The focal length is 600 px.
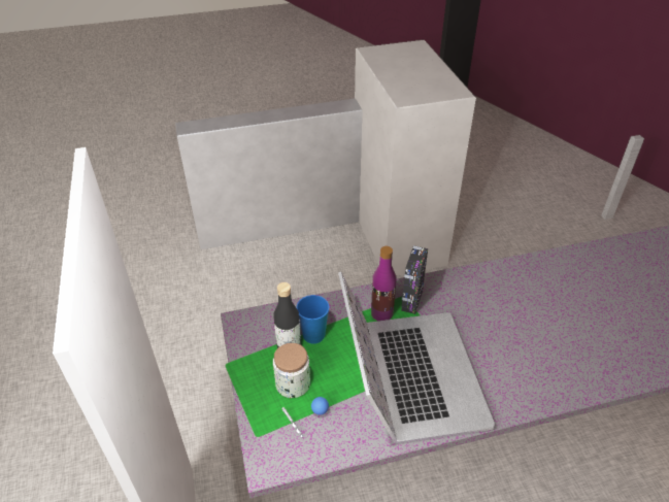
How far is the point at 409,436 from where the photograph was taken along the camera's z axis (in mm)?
1341

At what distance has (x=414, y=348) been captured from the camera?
151.4 centimetres

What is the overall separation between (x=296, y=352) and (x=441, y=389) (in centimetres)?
35.6

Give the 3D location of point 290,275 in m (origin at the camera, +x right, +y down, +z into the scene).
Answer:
(-0.209, 0.117, 2.838)

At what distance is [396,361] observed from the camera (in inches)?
58.59

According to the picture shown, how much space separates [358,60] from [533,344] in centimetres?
154.9

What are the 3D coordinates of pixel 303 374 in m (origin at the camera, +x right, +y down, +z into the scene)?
(-0.071, 0.282, 1.379)

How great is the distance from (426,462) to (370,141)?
1328 mm

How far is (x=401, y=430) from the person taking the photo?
53.21 inches

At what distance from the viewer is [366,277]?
282.6 centimetres

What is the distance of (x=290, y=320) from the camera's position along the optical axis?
1412 mm

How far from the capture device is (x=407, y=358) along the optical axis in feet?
4.904

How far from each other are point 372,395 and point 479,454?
3.781 ft

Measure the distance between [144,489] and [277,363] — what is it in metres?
0.367

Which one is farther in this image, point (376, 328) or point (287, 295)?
point (376, 328)

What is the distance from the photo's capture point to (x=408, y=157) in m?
2.378

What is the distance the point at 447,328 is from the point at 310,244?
4.946 ft

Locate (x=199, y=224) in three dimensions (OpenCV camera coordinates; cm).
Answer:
(-64.3, -12.8, 285.8)

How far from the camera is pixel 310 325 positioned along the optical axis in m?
1.479
